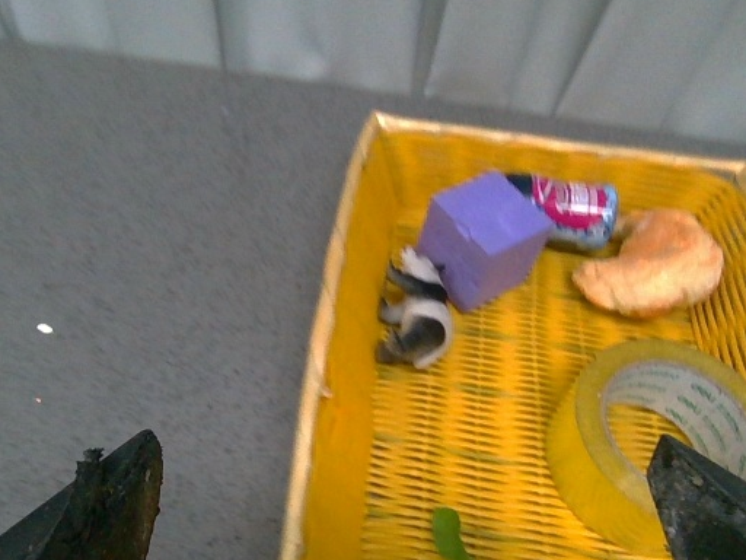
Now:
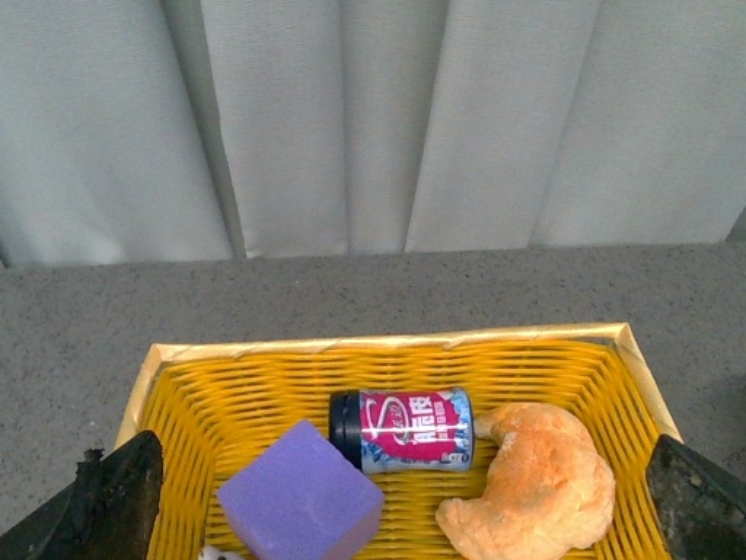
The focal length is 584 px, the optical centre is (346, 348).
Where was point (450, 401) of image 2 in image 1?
[602, 189]
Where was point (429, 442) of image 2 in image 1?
[582, 214]
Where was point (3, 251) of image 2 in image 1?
[224, 53]
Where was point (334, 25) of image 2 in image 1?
out of view
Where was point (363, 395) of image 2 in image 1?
[534, 174]
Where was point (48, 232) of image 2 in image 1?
[269, 43]
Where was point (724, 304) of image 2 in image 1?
out of view
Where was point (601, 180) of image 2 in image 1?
[740, 73]
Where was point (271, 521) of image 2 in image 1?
[472, 220]
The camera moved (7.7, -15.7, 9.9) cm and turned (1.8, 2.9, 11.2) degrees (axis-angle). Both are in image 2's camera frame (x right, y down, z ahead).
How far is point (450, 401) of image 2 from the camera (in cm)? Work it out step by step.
Match in image 1: (602, 189)
Lens distortion: small
With the camera's turn undone = (602, 189) rotated by (-1.8, -2.9, -11.2) degrees = (533, 169)
Shift in y = 169 - 401 = -232 px
Pixels from centre = 169 - 348 = -179 px
Depth = (focal length * move down - pixels from centre * move ahead) / shift = (584 * (-15.7) - (-179) * 9.9) / (-232) = (-9168.8 - (-1772.1)) / (-232) = -7396.7 / (-232) = 31.9 cm
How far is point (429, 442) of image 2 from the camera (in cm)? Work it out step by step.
Match in image 1: (582, 214)
Lens distortion: small
With the camera's turn undone = (582, 214) rotated by (-1.8, -2.9, -11.2) degrees = (519, 196)
Shift in y = 196 - 442 = -246 px
Pixels from centre = 196 - 348 = -152 px
Depth = (focal length * move down - pixels from centre * move ahead) / shift = (584 * (-15.7) - (-152) * 9.9) / (-246) = (-9168.8 - (-1504.8)) / (-246) = -7664 / (-246) = 31.2 cm
